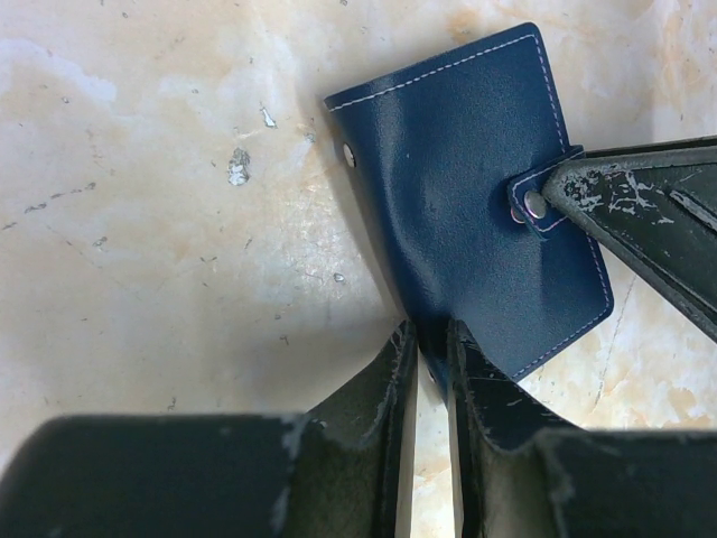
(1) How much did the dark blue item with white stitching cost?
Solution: I can't tell its price from a photo.
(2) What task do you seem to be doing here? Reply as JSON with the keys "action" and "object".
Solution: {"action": "grasping or handling", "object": "dark blue stitched case"}
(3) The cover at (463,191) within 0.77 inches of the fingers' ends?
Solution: no
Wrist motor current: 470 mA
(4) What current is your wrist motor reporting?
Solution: 470 mA
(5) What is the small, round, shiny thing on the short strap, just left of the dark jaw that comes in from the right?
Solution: A metal snap fastener
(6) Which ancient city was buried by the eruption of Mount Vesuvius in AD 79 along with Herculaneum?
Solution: Pompeii was buried by that eruption.
